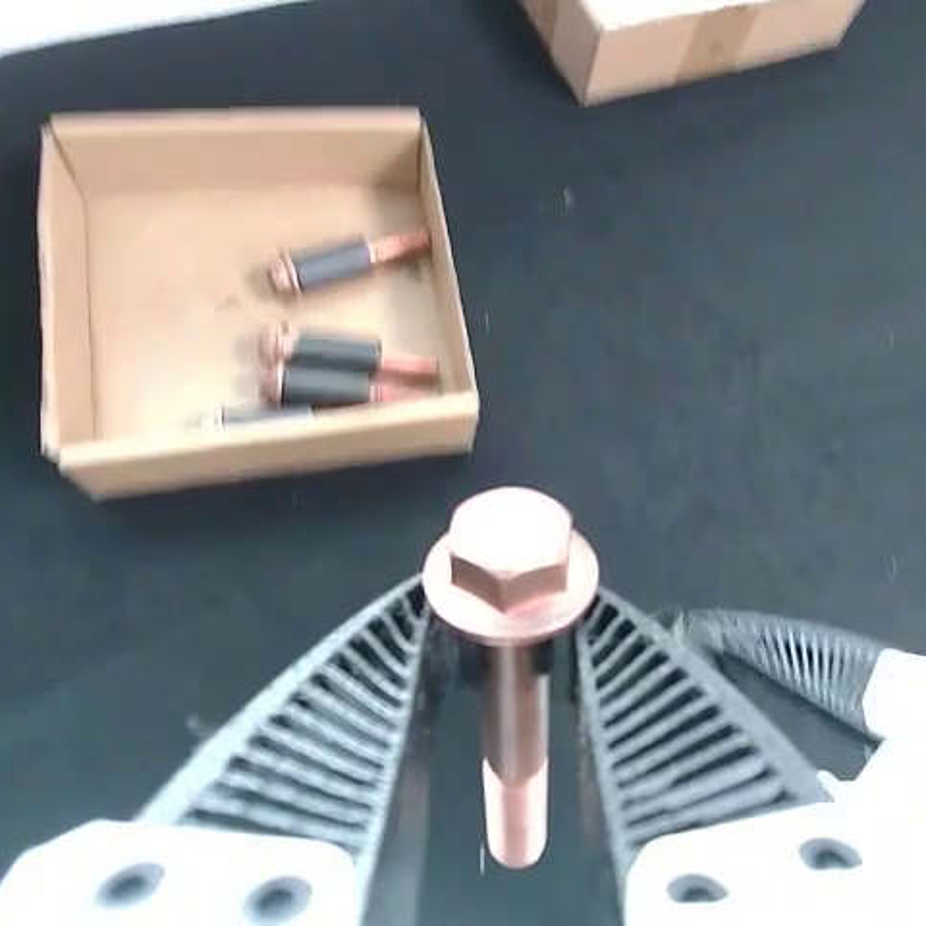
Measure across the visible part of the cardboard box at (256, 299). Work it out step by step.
Real span ≈ 16.3 cm
Edge pixels: (252, 110), (261, 474)
Span in pixels = √((261 − 252)² + (474 − 110)²) = 364 px
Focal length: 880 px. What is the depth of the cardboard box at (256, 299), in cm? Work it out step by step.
Depth = focal length × real span ÷ span in pixels = 880 × 16.3 ÷ 364 = 39.4 cm
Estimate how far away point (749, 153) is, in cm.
50.6
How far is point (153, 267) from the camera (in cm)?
38.9
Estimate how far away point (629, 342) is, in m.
0.434
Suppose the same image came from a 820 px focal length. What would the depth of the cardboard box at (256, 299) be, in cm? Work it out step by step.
Depth = focal length × real span ÷ span in pixels = 820 × 16.3 ÷ 364 = 36.7 cm
